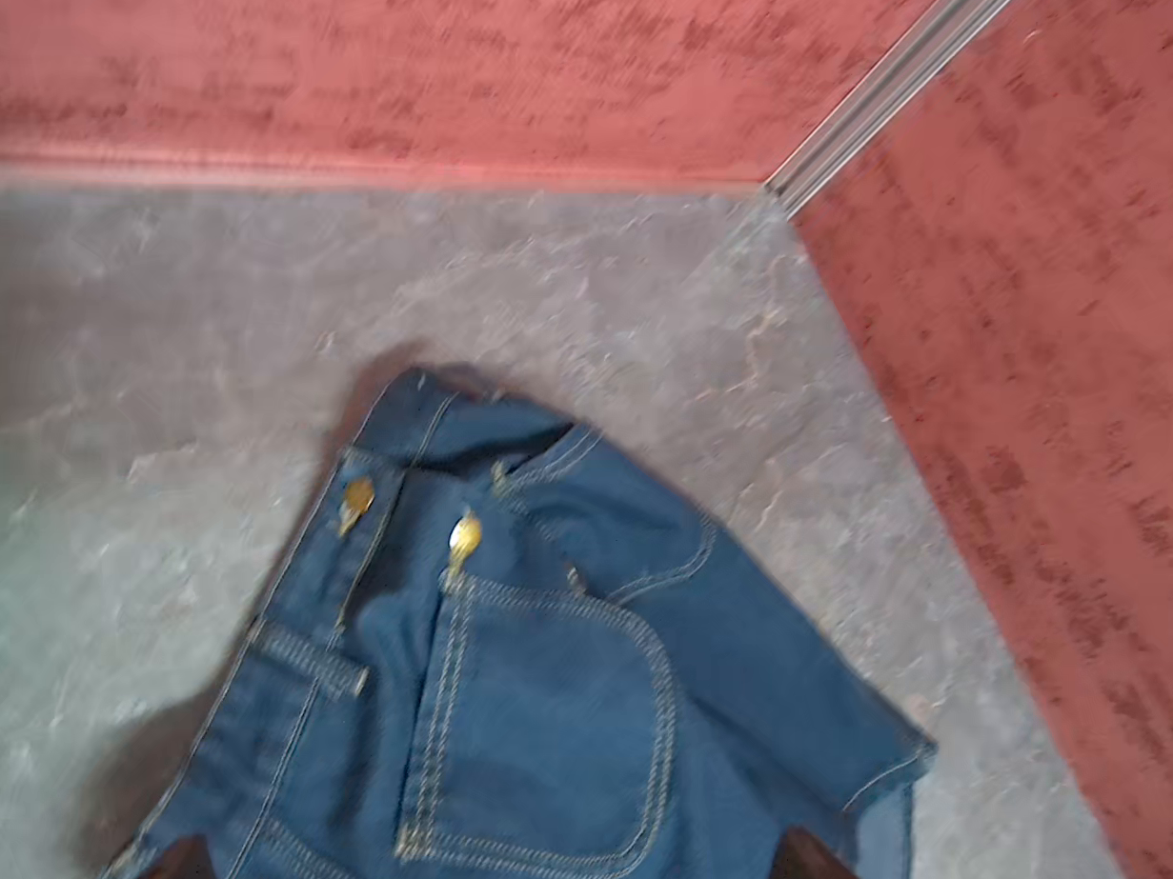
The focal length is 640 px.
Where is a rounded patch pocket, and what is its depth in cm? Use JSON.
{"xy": [544, 726], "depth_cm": 32.2}
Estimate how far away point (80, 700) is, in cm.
28.0
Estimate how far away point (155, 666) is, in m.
0.296
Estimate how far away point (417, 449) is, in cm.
34.0
